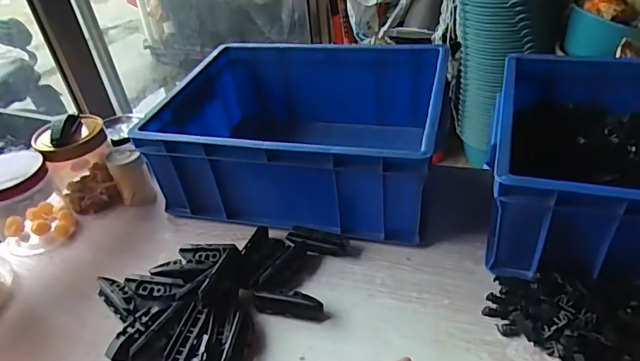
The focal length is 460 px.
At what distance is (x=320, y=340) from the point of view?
43.4 centimetres

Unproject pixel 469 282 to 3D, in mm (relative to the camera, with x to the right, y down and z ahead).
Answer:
(149, 102, 465)

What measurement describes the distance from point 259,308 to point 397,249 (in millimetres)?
164

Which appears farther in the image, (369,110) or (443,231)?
(369,110)

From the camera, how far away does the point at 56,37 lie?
781 mm

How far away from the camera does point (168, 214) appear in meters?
0.598

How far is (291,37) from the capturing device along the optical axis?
193.8cm

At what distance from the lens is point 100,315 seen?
473 mm

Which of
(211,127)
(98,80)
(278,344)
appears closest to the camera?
(278,344)

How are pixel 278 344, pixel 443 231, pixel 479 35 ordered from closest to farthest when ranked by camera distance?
pixel 278 344 → pixel 443 231 → pixel 479 35

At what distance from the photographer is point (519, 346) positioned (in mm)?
407

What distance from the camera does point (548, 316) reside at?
41.2 cm

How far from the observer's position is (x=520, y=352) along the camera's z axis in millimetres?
404

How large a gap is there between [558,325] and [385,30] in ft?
5.039

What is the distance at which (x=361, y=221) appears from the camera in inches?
20.15

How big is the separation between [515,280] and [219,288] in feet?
0.950

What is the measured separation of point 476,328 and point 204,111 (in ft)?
1.472

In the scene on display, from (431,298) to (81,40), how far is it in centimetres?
74.8

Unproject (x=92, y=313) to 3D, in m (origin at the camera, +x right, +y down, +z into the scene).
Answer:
(-0.237, 0.139, 0.478)

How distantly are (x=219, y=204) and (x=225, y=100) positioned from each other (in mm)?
221

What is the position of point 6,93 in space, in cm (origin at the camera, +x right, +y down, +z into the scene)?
(-124.0, -34.3, 181.0)

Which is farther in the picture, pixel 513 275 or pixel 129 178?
pixel 129 178

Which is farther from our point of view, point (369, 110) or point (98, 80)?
point (98, 80)
